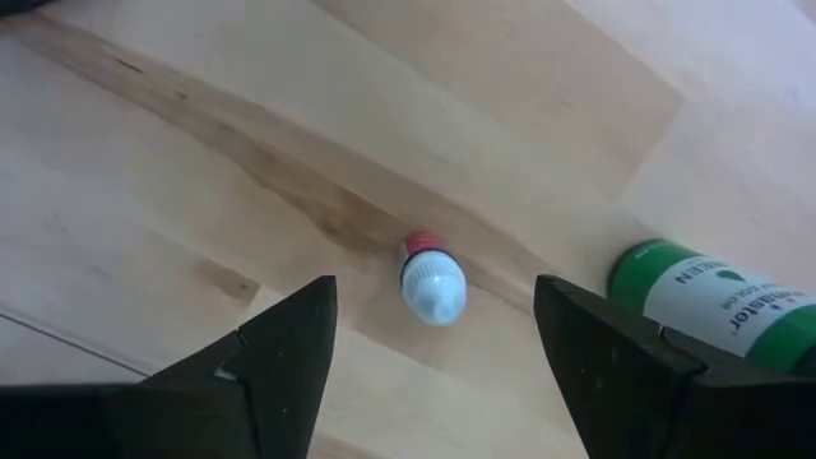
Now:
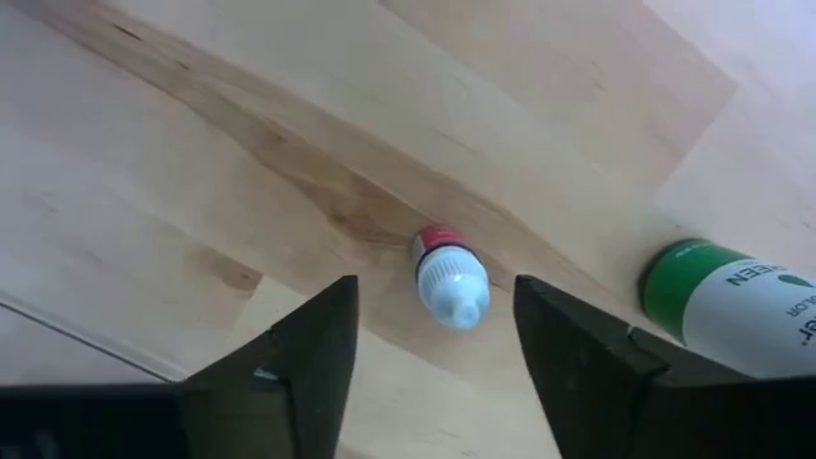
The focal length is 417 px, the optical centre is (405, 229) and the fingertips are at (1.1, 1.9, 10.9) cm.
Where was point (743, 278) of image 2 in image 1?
[689, 276]
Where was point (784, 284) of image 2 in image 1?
[722, 280]
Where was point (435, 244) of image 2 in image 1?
[417, 249]
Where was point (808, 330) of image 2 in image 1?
[737, 321]
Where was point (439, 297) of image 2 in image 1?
[421, 297]
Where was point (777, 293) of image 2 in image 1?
[714, 289]
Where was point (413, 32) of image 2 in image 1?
[390, 58]
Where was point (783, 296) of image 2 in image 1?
[719, 291]
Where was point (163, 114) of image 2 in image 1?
[163, 139]
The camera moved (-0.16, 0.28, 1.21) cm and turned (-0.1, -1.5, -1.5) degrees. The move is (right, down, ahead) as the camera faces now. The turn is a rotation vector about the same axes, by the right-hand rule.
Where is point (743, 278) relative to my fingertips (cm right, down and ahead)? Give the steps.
In image 1: (689, 276)
Lens distortion: small
With the camera's turn undone = (689, 276) rotated by (0.1, 1.5, 1.5) degrees = (704, 284)
Parallax in x = 704 - 743 = -39 px
Pixels from centre = 704 - 405 = 299 px
Depth = (focal length · move right - pixels from centre · move ahead) / parallax = (417 · (-0.16) - 299 · 1.21) / (-39) = (-66.72 - 361.79) / (-39) = -428.51 / (-39) = 11.0 cm
Right of the camera ≈ 9.1 cm
Down from the camera ≈ 1.3 cm
From the fingertips = (right, down, depth) - fingertips = (9.1, 1.3, 11.0) - (1.1, 1.9, 10.9) = (8.0, -0.6, 0.1) cm
If I closed now, would that point be between the fingertips? no
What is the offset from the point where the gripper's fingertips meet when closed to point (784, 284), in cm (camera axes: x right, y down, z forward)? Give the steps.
In image 1: (722, 280)
Lens distortion: small
With the camera's turn undone = (722, 280) rotated by (0.1, 1.5, 1.5) degrees = (738, 289)
Parallax in x = 738 - 784 = -46 px
Pixels from centre = 738 - 405 = 333 px
Depth = (focal length · move right - pixels from centre · move ahead) / parallax = (417 · (-0.16) - 333 · 1.21) / (-46) = (-66.72 - 402.93) / (-46) = -469.65 / (-46) = 10.2 cm
Right of the camera = (x - centre x) · depth / focal length = (784 - 405) · 10.2 / 417 = 9.3 cm
Down from the camera = (y - centre y) · depth / focal length = (284 - 229) · 10.2 / 417 = 1.3 cm
From the fingertips = (right, down, depth) - fingertips = (9.3, 1.3, 10.2) - (1.1, 1.9, 10.9) = (8.2, -0.6, -0.7) cm
If I closed now, would that point be between the fingertips? no
